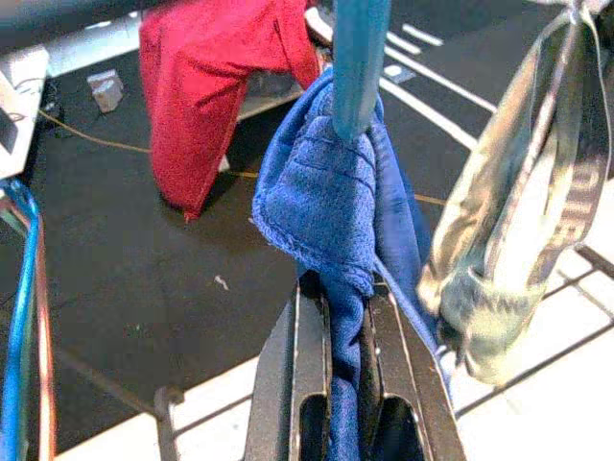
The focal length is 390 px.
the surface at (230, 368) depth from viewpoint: 867 mm
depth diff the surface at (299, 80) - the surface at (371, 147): 993 mm
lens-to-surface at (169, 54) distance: 1074 mm
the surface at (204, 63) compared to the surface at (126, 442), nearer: The surface at (126, 442)
